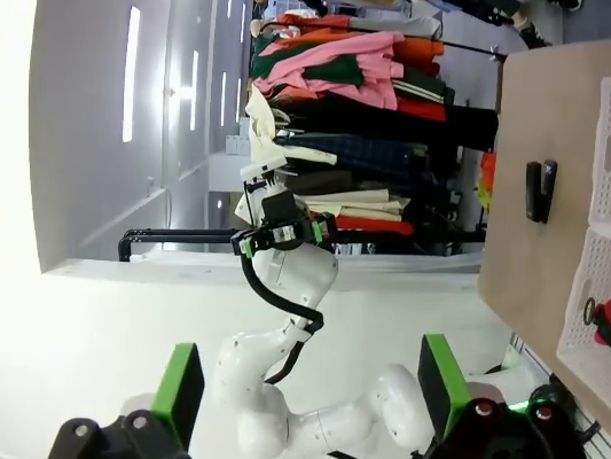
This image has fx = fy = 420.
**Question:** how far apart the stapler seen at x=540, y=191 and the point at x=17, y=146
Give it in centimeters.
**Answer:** A straight line from the stapler seen at x=540, y=191 to the point at x=17, y=146 would be 189.5 cm long.

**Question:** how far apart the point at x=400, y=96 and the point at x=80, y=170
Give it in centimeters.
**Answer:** A straight line from the point at x=400, y=96 to the point at x=80, y=170 would be 172.4 cm long.

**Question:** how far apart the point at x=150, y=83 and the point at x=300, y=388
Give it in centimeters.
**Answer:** A straight line from the point at x=150, y=83 to the point at x=300, y=388 would be 269.0 cm long.

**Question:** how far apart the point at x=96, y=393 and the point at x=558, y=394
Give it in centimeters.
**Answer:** A straight line from the point at x=96, y=393 to the point at x=558, y=394 would be 185.1 cm long.

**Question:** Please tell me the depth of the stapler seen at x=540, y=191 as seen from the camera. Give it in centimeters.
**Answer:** The stapler seen at x=540, y=191 has a depth from the camera of 67.3 cm.

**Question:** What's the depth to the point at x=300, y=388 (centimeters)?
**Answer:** The camera sees the point at x=300, y=388 at a depth of 162.1 cm.

